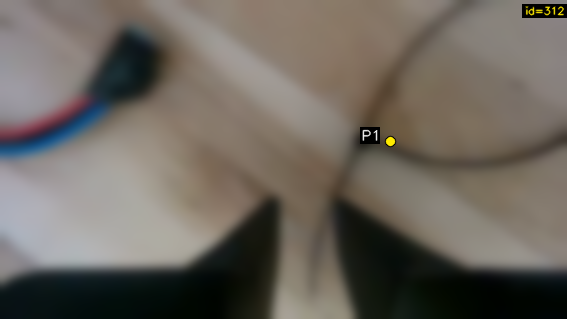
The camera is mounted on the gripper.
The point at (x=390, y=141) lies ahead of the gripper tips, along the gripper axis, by 0.9cm.
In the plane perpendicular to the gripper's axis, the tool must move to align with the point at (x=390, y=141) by 3.0cm right and 2.5cm up.
